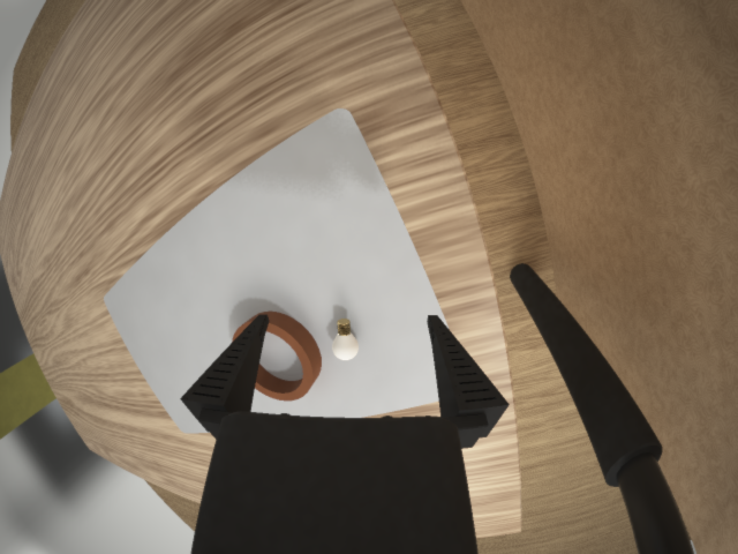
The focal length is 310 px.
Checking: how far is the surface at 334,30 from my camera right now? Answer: The camera depth at the surface at 334,30 is 0.205 m.
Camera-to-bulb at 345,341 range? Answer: Measured from the camera, the bulb at 345,341 is 0.269 m away.
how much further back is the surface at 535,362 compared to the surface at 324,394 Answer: Along the depth axis, the surface at 535,362 lies beyond the surface at 324,394 by 0.766 m.
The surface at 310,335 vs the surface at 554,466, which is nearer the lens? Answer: When the surface at 310,335 and the surface at 554,466 are compared by distance to the camera, the closer is the surface at 310,335.
